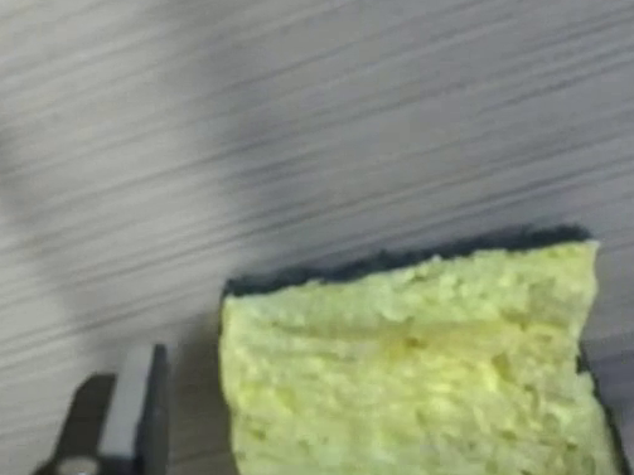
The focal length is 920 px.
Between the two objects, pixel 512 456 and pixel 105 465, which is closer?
pixel 105 465

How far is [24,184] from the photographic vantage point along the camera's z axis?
16.2cm

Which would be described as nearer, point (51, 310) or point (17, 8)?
point (17, 8)

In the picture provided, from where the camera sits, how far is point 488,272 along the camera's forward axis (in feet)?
0.480

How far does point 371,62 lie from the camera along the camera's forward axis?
0.485 ft

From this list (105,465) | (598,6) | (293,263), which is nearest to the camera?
(105,465)

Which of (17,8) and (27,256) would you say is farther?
(27,256)

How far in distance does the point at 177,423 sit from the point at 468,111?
8.7 cm

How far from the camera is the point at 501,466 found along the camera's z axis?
15.7cm

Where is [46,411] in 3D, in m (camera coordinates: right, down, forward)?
(-0.057, 0.037, 0.189)

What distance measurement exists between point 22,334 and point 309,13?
0.282 feet

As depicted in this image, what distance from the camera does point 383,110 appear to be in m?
0.151

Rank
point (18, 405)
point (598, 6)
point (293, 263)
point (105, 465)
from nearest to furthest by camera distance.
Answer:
point (105, 465), point (598, 6), point (293, 263), point (18, 405)

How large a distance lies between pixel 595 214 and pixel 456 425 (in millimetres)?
42

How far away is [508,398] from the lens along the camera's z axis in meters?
0.154

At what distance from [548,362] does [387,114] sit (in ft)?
0.155

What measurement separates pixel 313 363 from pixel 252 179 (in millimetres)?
33

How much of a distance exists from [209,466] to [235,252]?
0.177 ft

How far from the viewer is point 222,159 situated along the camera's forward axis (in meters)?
0.157

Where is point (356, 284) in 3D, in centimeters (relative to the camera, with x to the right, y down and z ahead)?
(0.6, 0.8, 15.2)

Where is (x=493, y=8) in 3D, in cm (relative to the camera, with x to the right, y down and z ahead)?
(2.6, -3.4, 14.3)

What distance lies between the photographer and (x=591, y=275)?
0.475 ft

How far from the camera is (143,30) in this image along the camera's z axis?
0.483 ft
